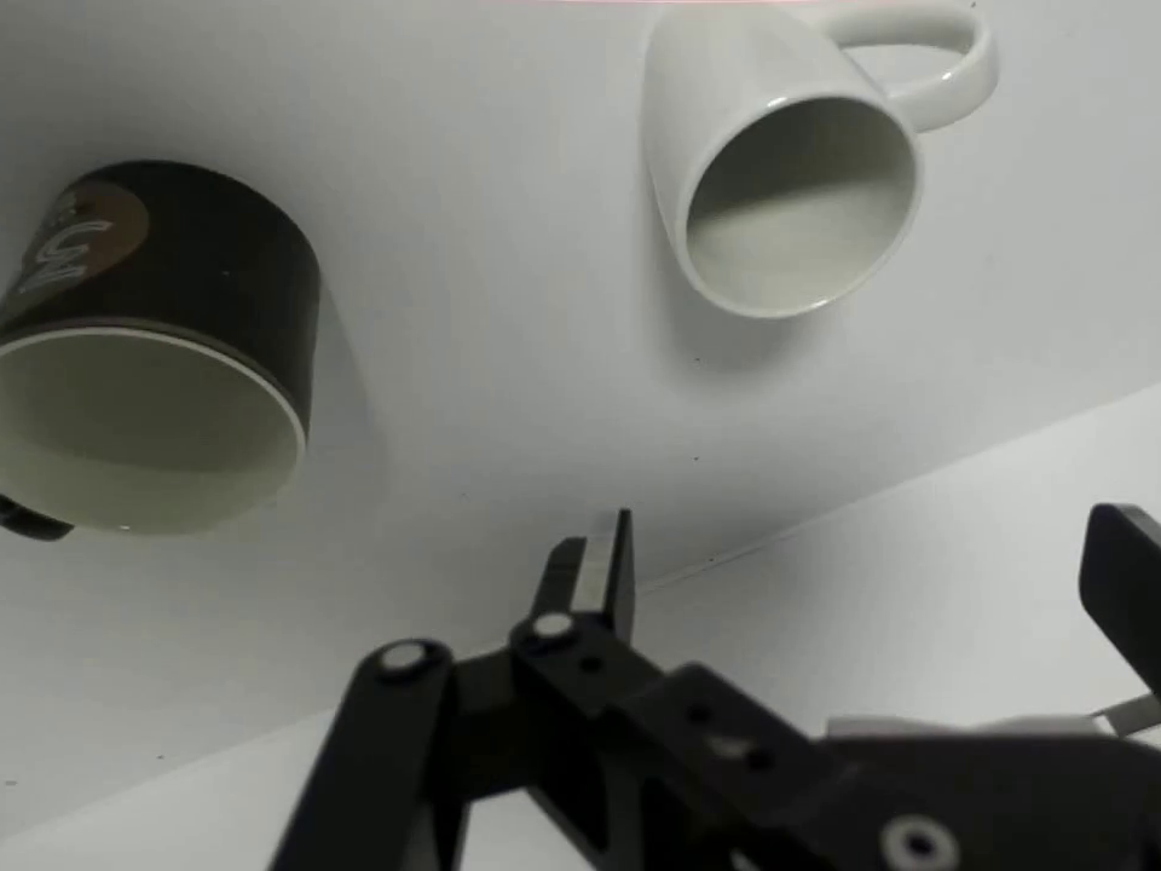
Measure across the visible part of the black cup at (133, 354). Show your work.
True size ≈ 12.1 cm
Endpoints: (118, 531), (150, 161)
Apparent size = √((150 - 118)² + (531 - 161)²) = 371 px
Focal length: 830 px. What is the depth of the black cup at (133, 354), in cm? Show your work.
Depth = focal length × true size / apparent size = 830 × 12.1 / 371 = 27.1 cm
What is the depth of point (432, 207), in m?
0.309
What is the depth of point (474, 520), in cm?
44.8
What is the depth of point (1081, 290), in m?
0.425
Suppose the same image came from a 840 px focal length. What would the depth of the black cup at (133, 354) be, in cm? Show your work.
Depth = focal length × true size / apparent size = 840 × 12.1 / 371 = 27.4 cm
